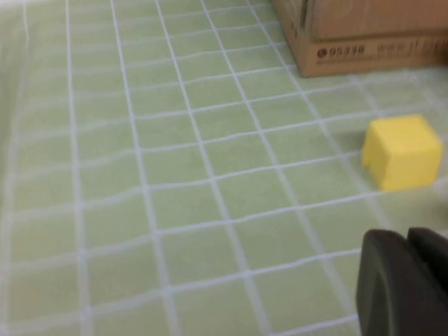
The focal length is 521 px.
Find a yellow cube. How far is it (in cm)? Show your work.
Position in the image: (401, 150)
Endpoints: (361, 158), (442, 147)
Size in pixels = sqrt((442 - 361)^2 + (158 - 147)^2) = 82 px
Actual size: about 5.8 cm
Depth = focal length * actual size / size in pixels = 521 * 5.8 / 82 = 36.9 cm
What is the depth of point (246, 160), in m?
0.40
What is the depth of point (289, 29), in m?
0.51
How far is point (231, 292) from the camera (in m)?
0.31
